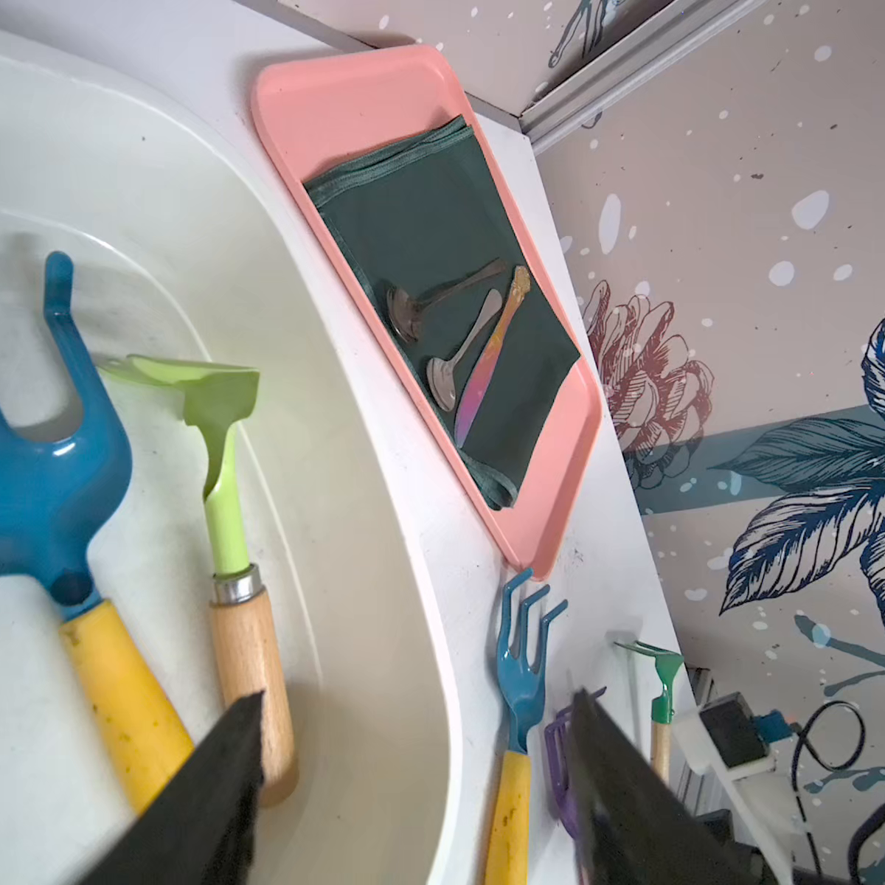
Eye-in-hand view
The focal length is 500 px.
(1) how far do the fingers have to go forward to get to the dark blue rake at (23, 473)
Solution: Roughly 8.1 cm.
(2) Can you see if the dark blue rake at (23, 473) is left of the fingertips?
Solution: yes
